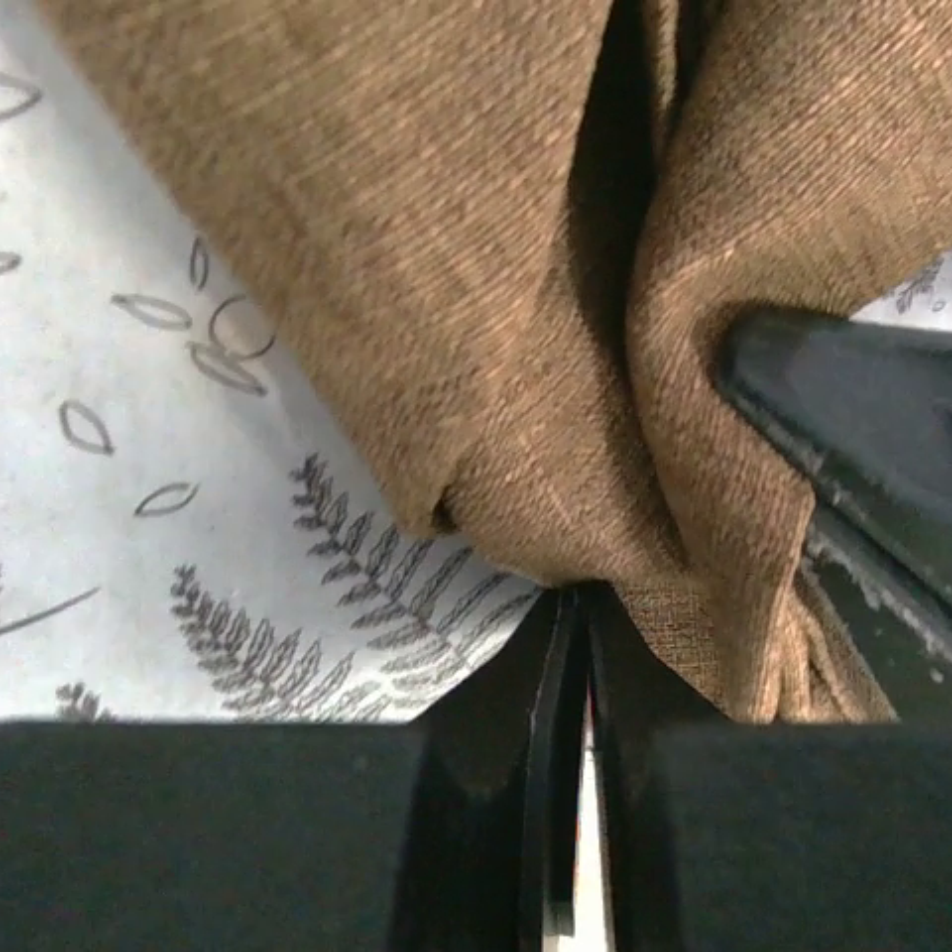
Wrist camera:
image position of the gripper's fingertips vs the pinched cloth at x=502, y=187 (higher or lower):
Lower.
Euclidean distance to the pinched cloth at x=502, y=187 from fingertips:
79 millimetres.
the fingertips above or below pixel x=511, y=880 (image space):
Above.
